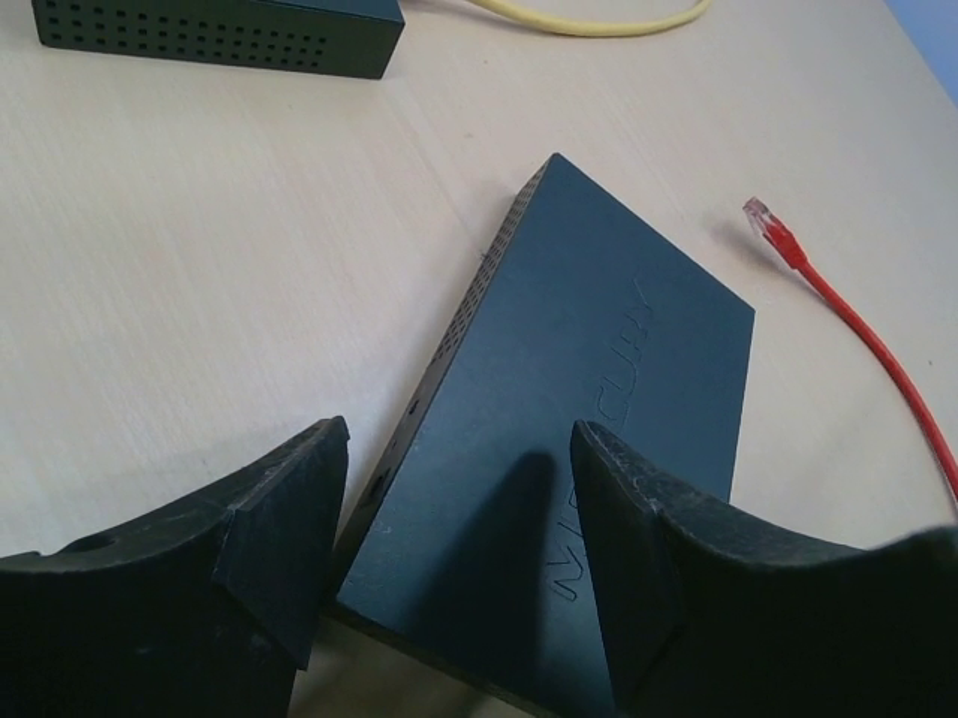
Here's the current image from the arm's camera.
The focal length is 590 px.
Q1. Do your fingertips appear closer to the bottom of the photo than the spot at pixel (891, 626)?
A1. no

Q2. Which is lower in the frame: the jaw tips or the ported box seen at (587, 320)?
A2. the jaw tips

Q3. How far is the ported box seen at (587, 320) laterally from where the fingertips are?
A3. 0.038 m right

